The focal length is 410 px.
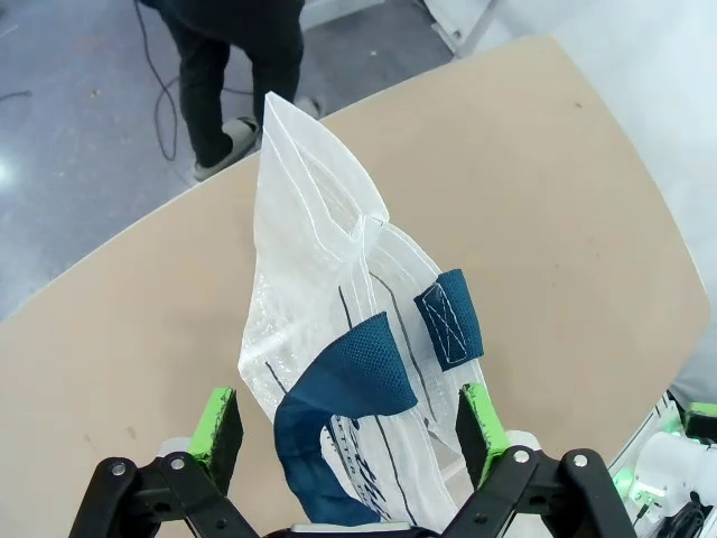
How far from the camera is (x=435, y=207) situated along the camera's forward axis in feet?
1.53

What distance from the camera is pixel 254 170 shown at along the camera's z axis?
1.441 feet

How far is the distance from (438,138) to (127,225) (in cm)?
112.0

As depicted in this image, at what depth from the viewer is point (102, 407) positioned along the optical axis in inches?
14.42

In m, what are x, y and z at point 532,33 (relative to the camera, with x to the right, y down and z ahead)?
(0.649, -0.869, 1.160)

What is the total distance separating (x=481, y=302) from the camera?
456 millimetres

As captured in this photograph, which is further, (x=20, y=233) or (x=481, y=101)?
(x=20, y=233)

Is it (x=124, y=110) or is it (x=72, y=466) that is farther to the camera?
(x=124, y=110)

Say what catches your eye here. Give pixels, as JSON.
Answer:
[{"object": "blue handle", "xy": [348, 382]}, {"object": "bag", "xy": [326, 281]}]

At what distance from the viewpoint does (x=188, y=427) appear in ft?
1.24

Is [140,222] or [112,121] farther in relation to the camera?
[112,121]

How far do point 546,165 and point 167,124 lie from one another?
1.28 m

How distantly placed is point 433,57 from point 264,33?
1.01m

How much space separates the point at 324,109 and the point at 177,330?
1194mm

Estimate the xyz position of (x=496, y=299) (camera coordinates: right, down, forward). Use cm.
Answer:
(17.4, 2.6, 46.0)

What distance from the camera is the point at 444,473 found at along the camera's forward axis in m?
0.41

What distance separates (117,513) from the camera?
75mm

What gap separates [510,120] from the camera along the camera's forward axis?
511 millimetres
